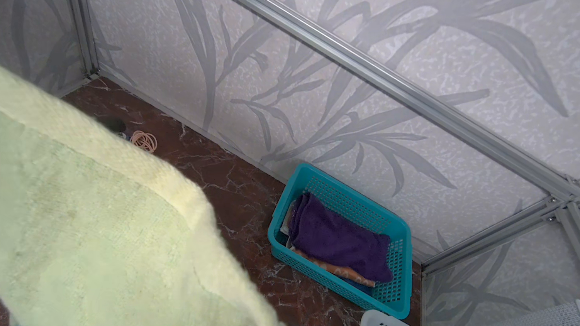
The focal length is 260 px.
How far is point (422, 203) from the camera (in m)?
0.71
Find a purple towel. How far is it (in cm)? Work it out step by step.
Pixel: (325, 235)
Edge pixels: (293, 215), (387, 267)
Size in pixels = sqrt((387 - 293)^2 + (267 - 215)^2) = 107 px
Real size: about 27.6 cm
Depth = focal length * real size / size in pixels = 260 * 27.6 / 107 = 67.1 cm
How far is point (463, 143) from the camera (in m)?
0.57
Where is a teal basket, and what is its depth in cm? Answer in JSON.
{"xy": [340, 199], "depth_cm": 73.5}
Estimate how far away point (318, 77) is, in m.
0.60
